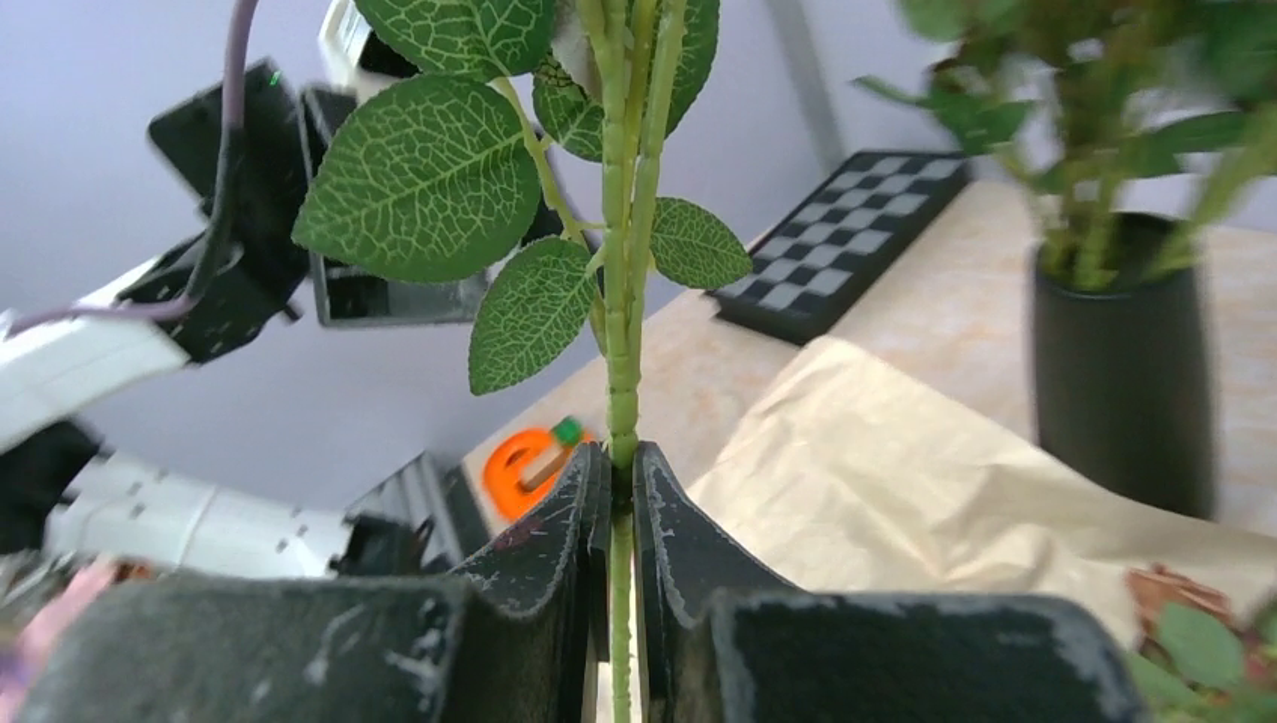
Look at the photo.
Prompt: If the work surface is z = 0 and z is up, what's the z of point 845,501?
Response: 26 mm

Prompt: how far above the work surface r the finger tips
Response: 362 mm

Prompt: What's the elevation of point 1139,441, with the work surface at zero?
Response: 112 mm

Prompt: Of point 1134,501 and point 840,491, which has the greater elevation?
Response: Point 1134,501

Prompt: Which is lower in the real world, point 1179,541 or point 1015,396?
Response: Point 1015,396

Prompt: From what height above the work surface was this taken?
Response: 458 mm

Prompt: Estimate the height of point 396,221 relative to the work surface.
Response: 433 mm

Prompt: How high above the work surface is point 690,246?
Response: 392 mm

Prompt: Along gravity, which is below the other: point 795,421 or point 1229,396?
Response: Point 1229,396

